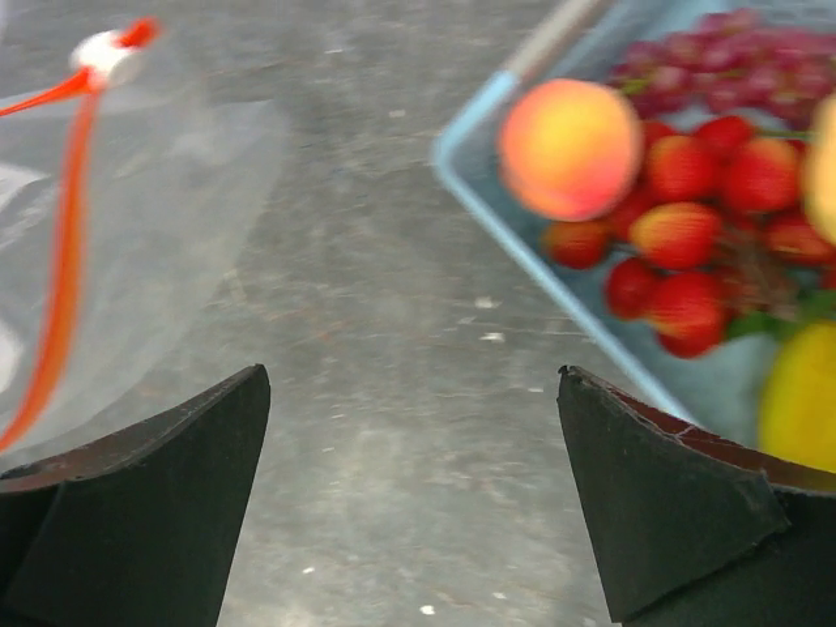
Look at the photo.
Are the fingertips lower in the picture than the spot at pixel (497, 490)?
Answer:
no
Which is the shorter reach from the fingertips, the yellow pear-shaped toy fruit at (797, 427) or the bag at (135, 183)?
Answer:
the yellow pear-shaped toy fruit
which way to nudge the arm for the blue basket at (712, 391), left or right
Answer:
right
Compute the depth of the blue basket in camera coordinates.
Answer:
~0.31 meters
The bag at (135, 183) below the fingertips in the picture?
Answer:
no
